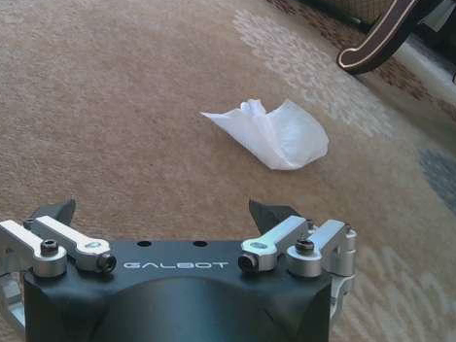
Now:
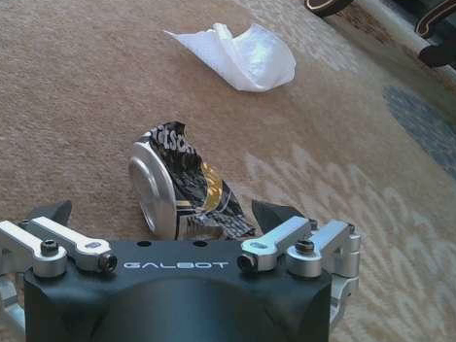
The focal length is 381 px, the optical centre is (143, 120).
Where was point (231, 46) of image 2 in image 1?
[265, 123]
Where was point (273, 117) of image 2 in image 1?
[306, 196]
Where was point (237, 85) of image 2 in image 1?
[270, 163]
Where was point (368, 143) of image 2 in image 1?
[403, 220]
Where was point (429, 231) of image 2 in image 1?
out of view
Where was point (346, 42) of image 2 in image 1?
[379, 102]
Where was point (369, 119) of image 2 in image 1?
[405, 192]
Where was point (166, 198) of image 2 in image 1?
hidden
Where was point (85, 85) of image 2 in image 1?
[128, 175]
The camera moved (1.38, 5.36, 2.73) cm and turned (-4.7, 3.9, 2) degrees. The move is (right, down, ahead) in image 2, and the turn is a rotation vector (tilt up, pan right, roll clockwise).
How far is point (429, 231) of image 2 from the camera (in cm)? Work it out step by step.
In image 1: out of view, so can't triangulate
Depth by eye ≈ 44.9 cm
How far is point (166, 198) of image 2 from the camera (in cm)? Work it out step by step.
In image 1: hidden, so can't triangulate
Depth by eye ≈ 22.1 cm
